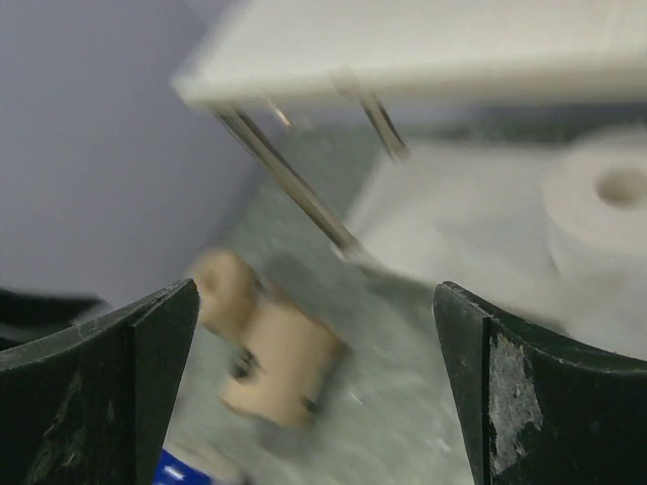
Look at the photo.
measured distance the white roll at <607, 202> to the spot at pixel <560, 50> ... 19.8cm
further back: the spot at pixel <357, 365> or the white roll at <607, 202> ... the spot at pixel <357, 365>
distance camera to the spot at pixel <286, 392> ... 44.5cm
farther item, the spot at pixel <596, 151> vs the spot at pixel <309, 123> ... the spot at pixel <309, 123>
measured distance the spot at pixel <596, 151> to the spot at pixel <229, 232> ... 62.4cm
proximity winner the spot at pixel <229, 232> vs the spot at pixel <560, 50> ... the spot at pixel <560, 50>
